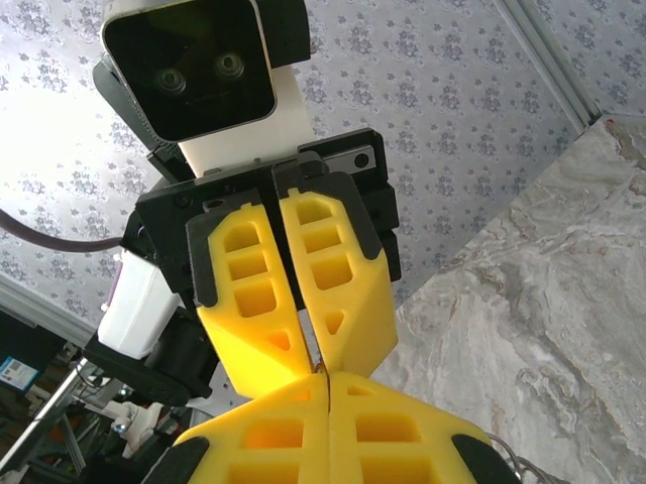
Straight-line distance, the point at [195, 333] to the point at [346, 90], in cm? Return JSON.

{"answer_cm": 50.3}

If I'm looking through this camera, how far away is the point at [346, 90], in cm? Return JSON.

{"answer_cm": 72.1}

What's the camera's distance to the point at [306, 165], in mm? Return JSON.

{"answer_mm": 142}

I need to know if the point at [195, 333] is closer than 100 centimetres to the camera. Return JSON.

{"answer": true}

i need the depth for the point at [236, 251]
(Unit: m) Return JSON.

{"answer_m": 0.119}

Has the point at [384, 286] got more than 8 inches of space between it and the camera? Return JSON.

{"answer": false}

